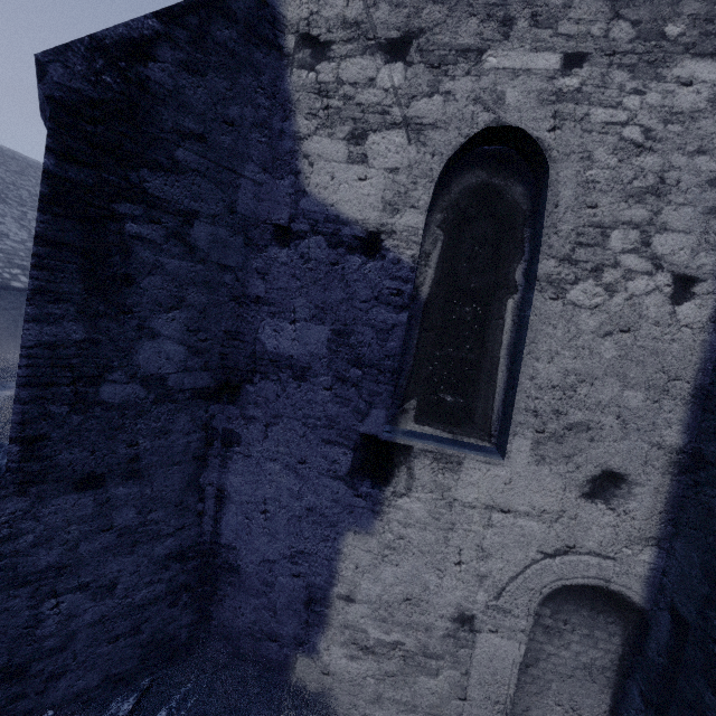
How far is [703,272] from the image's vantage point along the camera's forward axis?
2.63 meters

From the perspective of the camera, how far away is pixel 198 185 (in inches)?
110

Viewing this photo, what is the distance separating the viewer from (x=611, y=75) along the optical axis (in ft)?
8.62

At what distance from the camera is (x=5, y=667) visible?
8.44 feet

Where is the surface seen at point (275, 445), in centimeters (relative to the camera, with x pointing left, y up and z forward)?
(75, -80, 326)

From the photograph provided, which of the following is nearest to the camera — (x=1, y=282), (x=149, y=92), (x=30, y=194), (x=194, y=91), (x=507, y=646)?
(x=149, y=92)

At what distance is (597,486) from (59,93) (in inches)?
182

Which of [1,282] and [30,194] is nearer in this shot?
[1,282]

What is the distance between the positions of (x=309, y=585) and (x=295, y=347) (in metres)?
2.21

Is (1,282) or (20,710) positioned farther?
(1,282)

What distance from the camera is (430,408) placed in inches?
132

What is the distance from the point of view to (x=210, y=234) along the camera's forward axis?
2.92 meters

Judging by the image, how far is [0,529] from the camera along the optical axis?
2.41 metres

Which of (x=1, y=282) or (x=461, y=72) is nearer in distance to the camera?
(x=461, y=72)

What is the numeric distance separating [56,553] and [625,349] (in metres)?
4.55

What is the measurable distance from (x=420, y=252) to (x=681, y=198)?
192 cm

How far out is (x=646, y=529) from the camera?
283cm

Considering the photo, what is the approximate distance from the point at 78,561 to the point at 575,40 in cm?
542

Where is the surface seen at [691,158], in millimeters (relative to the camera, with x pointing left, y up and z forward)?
(-2416, 1445, 2590)

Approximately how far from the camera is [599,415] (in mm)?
2820

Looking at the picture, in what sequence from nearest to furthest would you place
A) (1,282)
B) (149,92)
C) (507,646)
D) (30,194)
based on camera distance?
(149,92), (507,646), (1,282), (30,194)

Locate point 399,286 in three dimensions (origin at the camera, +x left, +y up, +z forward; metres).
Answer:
(-0.35, 0.59, 2.98)

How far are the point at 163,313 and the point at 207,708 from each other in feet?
10.9
